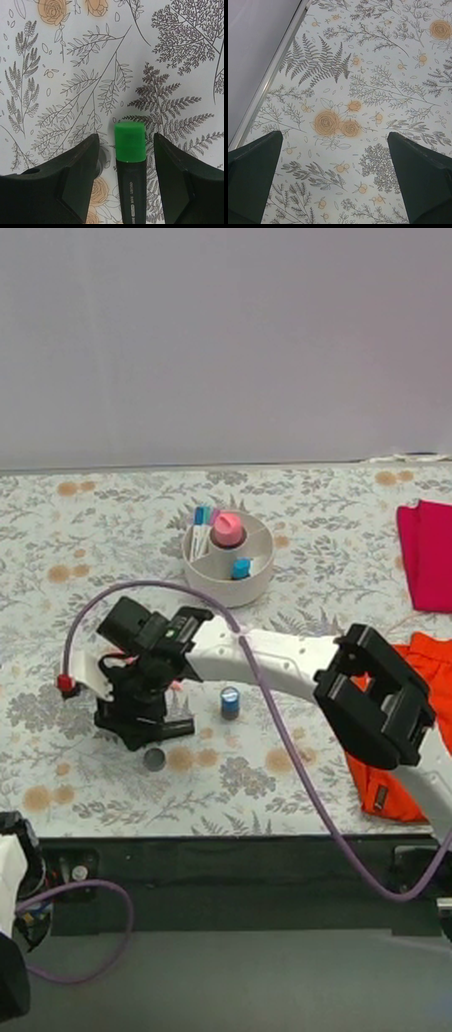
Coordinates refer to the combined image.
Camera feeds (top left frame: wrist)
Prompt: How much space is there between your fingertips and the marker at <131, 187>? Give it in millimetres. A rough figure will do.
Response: 50

